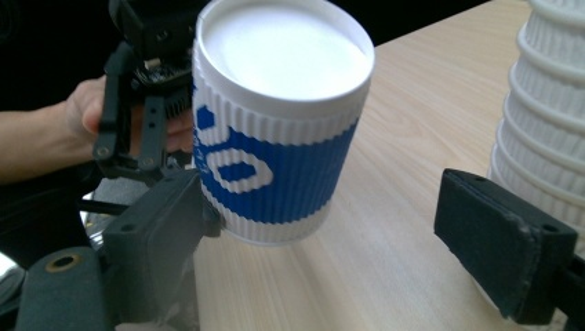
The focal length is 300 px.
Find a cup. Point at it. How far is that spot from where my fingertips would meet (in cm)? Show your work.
Where the fingertips would meet: at (315, 182), depth ≈ 11.2 cm
Cup: at (276, 138), depth ≈ 9.7 cm
Forward = object depth - fingertip depth = 9.7 - 11.2 = -1.5 cm
Right of the fingertips ≈ -1.4 cm
Down from the fingertips ≈ -1.5 cm
Total distance = √(forward² + right² + down²) = √((-1.5)² + (-1.4)² + (-1.5)²) = 2.5 cm
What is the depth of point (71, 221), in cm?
36.3
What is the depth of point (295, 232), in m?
0.138
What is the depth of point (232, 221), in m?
0.133
